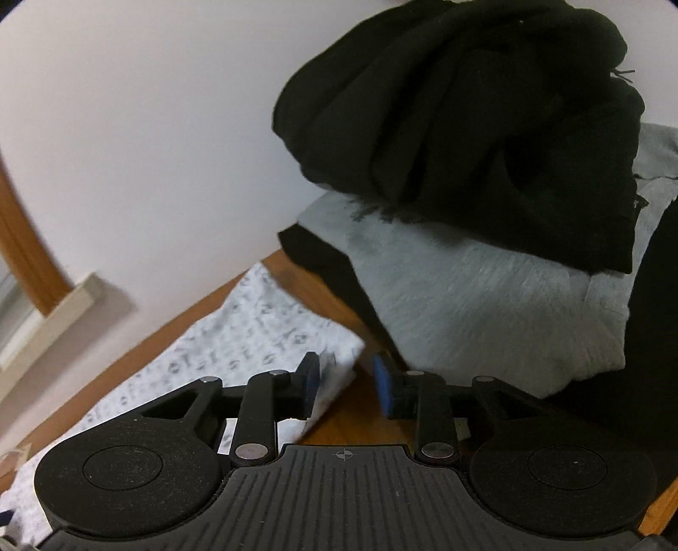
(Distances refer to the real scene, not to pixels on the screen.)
Could you work out the distance between the spot at x=295, y=284 and the spot at x=403, y=524?
10.4 inches
Please determine how far apart the spot at x=250, y=221 and the spot at x=264, y=407 are.
12.4 inches
What's the depth to the spot at x=264, y=407?
3.0 inches
